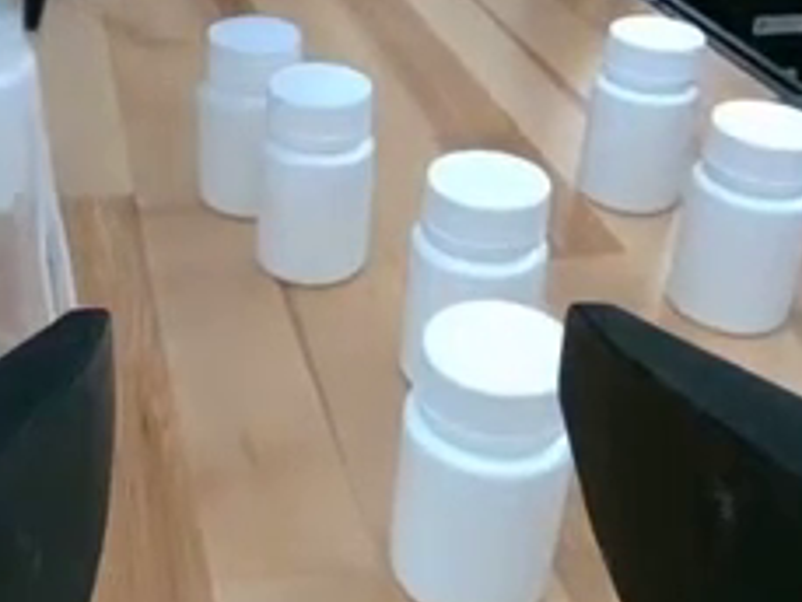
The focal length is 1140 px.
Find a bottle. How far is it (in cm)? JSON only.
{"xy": [754, 180], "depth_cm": 35.4}
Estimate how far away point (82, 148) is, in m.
0.491
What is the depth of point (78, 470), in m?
0.090
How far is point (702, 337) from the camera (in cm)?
37.7
